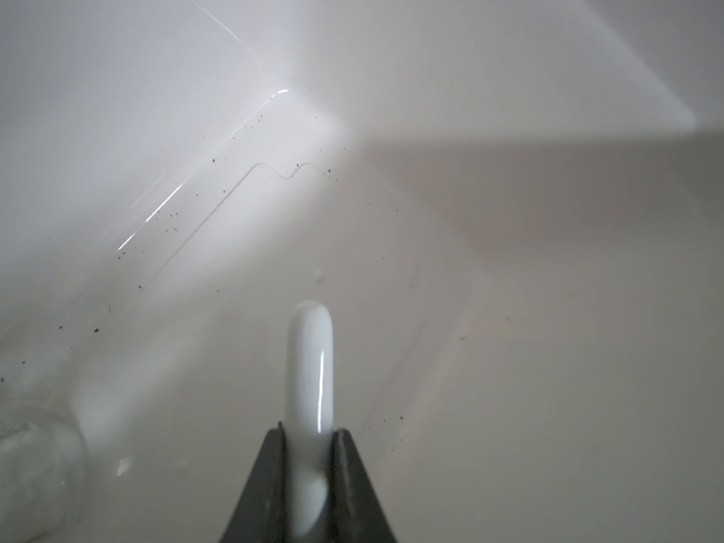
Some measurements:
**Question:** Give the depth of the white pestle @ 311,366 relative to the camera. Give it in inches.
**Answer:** Approximately 3.3in

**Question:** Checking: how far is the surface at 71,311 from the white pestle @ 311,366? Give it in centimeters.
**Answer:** Approximately 13.6cm

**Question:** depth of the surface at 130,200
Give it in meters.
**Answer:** Approximately 0.146m

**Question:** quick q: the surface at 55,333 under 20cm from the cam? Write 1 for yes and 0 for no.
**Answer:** 1

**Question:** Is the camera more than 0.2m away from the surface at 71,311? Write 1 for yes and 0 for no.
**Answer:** 0

